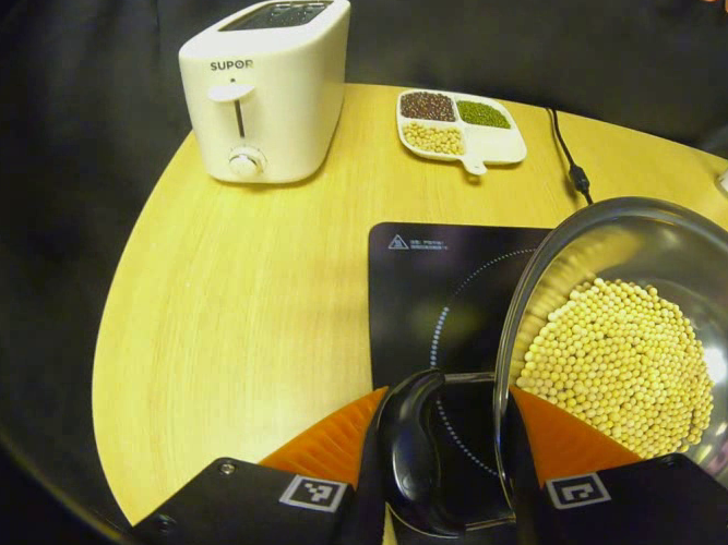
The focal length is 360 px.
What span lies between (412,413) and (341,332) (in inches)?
5.14

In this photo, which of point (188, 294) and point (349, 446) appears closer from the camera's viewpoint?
point (349, 446)

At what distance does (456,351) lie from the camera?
187 millimetres

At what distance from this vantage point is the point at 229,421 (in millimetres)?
205

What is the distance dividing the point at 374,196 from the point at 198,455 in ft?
0.935

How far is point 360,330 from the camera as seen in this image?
0.245m

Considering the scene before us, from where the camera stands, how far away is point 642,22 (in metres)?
0.241

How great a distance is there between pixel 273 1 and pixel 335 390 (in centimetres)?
42.8

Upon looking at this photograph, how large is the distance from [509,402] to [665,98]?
620 mm

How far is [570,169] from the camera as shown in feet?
1.082

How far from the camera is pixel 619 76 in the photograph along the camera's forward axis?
0.346m

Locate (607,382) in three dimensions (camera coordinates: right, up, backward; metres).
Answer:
(0.142, -0.082, -0.166)

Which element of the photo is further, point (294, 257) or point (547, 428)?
point (294, 257)

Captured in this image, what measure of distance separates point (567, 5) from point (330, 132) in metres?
0.388

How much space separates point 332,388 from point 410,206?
0.190m

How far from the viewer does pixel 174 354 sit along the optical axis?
0.747 feet

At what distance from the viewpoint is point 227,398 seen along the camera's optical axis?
0.214 meters

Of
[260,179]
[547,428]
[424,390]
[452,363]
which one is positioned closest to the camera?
[547,428]

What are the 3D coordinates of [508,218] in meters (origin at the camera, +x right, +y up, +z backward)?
(0.136, 0.058, -0.307)

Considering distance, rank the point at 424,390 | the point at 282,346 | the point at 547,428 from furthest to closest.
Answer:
the point at 282,346 → the point at 424,390 → the point at 547,428

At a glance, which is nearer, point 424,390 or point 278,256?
point 424,390

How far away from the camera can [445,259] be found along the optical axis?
22.0cm

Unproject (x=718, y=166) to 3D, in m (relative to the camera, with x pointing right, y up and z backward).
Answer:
(0.744, 0.250, -0.418)
